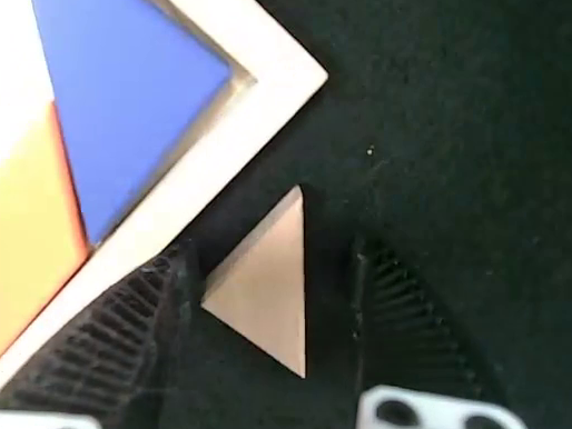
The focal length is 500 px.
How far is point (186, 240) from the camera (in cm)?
12.0
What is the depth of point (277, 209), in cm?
11.7
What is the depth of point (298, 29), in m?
0.104
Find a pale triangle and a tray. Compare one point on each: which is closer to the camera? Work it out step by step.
Pale triangle: at (269, 292), depth ≈ 12.2 cm
Tray: at (275, 66), depth ≈ 10.0 cm
Comparison: 10.0 < 12.2
Closer to the camera: tray
